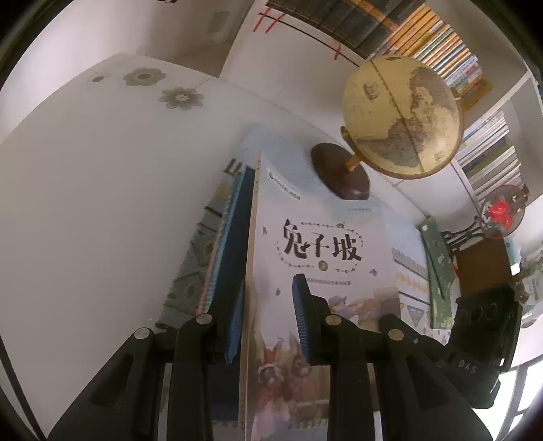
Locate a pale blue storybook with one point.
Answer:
(326,244)

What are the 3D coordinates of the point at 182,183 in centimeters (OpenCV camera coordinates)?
(-10.1, -5.0, 22.3)

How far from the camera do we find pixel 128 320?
0.141 meters

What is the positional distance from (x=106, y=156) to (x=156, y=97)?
0.149 meters

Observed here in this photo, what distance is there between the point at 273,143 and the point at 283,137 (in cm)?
3.3

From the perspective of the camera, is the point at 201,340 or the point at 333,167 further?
the point at 333,167

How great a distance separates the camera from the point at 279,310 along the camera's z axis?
4.89 inches

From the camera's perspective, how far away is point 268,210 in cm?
16.2

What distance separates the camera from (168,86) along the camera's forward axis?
0.931 ft

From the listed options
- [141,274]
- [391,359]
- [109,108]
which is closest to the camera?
[391,359]

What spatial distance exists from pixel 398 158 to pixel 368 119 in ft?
0.209

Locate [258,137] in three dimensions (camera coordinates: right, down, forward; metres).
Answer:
(-0.017, -0.140, 0.310)

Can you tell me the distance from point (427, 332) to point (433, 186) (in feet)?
1.254

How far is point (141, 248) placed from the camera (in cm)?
17.5

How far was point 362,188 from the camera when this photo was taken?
35.5 cm

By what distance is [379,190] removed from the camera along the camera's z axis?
42.5 cm

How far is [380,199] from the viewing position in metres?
0.407

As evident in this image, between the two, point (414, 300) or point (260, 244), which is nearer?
point (260, 244)

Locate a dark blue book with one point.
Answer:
[234, 258]

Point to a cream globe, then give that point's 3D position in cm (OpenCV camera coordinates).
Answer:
(400, 115), at (15.1, -12.7, 18.0)
